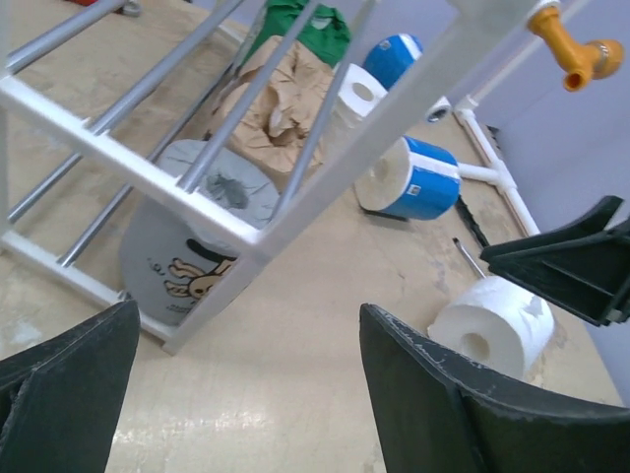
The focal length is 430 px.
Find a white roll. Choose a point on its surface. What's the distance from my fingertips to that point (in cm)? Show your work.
Where the fingertips would meet: pixel (248, 309), depth ≈ 14.8 cm
White roll: pixel (494, 325), depth ≈ 47.4 cm
Forward = object depth - fingertip depth = 47.4 - 14.8 = 32.6 cm
Right of the fingertips ≈ 26.0 cm
Down from the fingertips ≈ 7.3 cm
Distance = √(forward² + right² + down²) = √(32.6² + 26.0² + 7.3²) = 42.3 cm
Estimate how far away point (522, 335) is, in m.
0.460
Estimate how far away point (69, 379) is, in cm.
9.5
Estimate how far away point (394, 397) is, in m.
0.106
